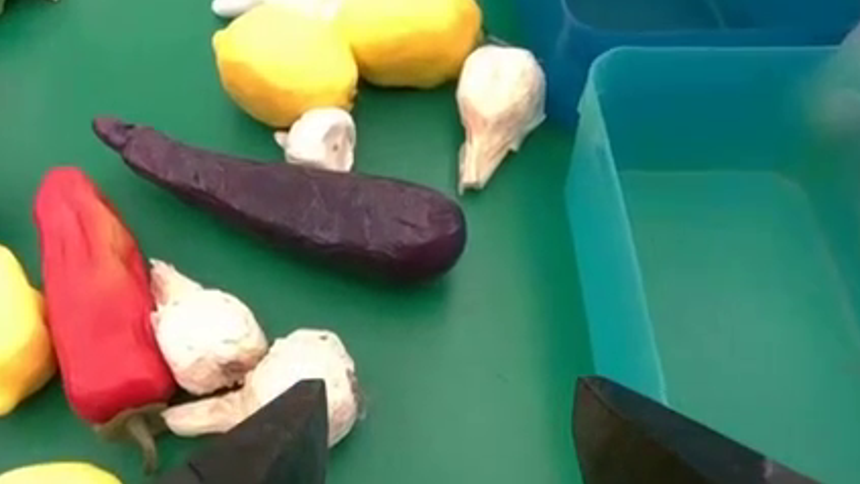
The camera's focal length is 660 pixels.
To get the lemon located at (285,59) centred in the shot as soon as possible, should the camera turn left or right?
left
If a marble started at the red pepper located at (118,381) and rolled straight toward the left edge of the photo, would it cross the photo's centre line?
no
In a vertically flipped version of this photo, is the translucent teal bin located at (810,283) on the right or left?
right
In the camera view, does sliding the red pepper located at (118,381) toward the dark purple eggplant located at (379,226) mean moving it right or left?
right
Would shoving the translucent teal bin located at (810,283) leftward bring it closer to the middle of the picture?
yes
